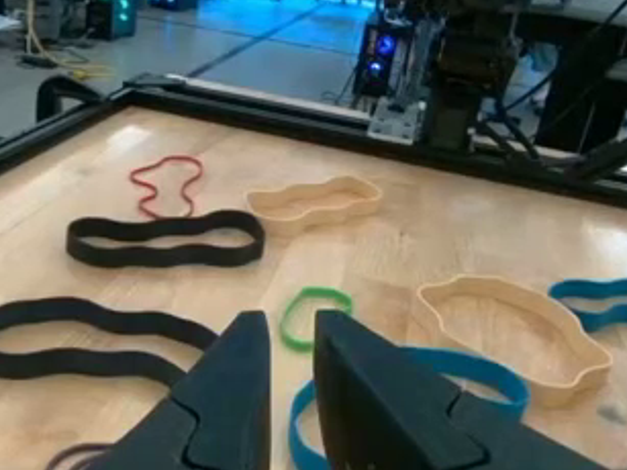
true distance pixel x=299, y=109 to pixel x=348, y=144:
10.4 centimeters
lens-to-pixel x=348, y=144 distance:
74.0 centimeters
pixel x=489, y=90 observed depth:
71.1 centimeters
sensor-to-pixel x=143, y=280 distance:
42.2 centimeters
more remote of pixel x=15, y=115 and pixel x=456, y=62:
pixel x=15, y=115
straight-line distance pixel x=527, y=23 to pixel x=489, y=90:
55.8 centimeters
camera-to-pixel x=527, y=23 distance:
119.0 centimeters
